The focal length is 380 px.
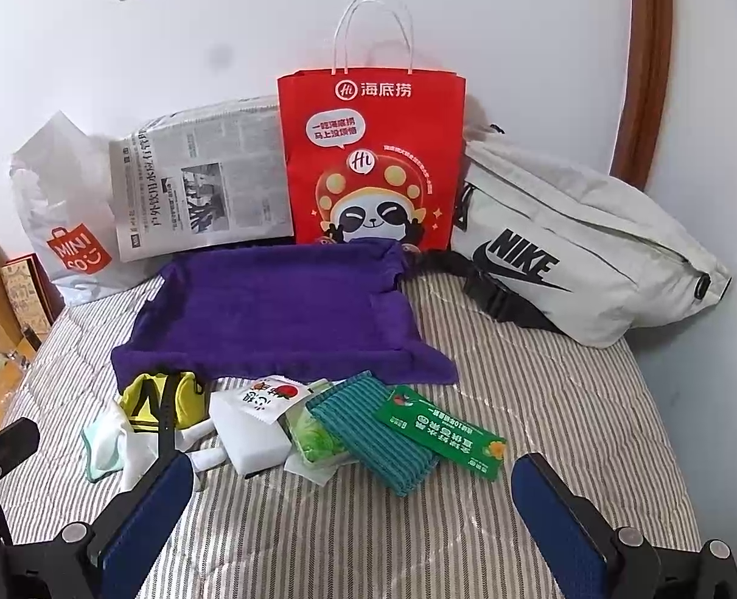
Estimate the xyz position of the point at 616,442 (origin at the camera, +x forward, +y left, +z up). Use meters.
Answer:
(0.320, -0.273, -0.144)

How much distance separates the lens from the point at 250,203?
50.2 centimetres

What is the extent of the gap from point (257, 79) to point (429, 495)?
0.573 meters

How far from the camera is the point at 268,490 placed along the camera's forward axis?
29.7cm

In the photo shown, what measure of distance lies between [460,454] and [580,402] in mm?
169

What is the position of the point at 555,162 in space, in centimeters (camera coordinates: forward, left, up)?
(40.2, -23.0, 17.6)

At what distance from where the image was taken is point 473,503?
286 millimetres

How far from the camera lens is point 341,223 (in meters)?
0.519

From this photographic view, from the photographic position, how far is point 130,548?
58mm

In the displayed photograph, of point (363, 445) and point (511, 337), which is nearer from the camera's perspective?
point (363, 445)

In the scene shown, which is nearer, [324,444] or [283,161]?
[324,444]

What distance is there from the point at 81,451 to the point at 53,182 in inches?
13.52

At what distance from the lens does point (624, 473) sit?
291mm

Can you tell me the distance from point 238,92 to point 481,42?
365 millimetres

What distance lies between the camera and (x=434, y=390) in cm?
38.2

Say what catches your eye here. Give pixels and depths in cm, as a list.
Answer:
- folded newspaper (199, 182): 47.7 cm
- yellow pouch (145, 401): 34.7 cm
- grey waist bag (577, 249): 39.0 cm
- green packet (443, 431): 32.4 cm
- red paper bag (376, 164): 46.7 cm
- purple towel (279, 316): 46.5 cm

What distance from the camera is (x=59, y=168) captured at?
1.118 ft

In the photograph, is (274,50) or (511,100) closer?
(274,50)
